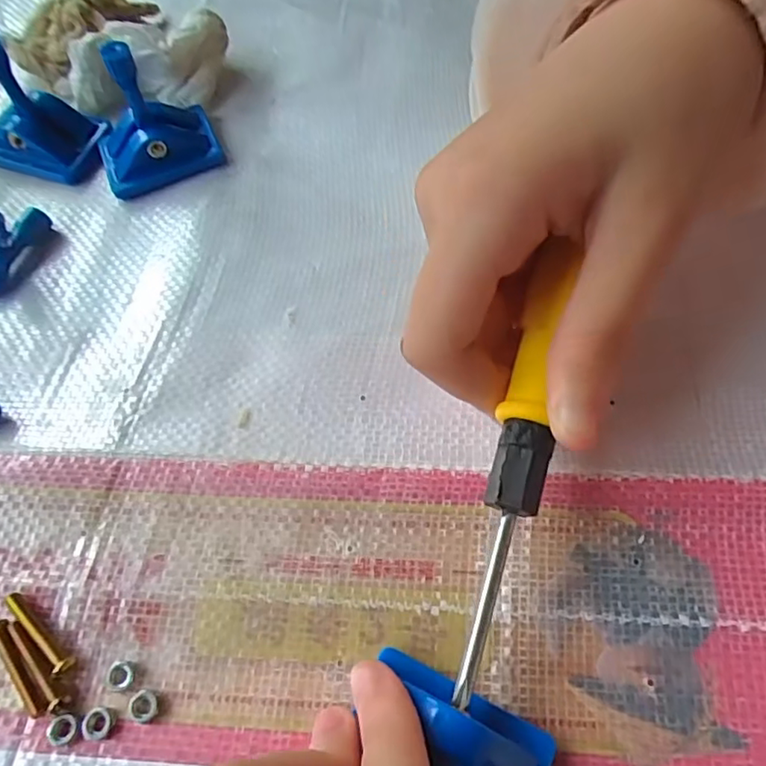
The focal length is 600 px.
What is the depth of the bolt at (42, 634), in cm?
15.3
